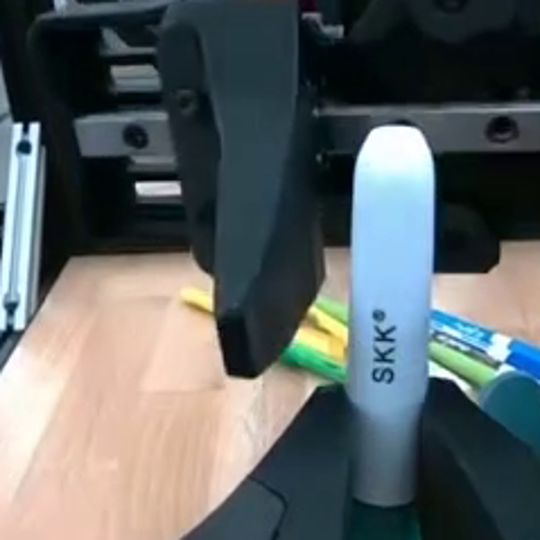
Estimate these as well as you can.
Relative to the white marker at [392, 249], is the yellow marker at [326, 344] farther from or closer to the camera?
farther
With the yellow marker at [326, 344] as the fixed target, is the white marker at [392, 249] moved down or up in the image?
down
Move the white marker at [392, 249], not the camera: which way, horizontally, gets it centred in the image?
left
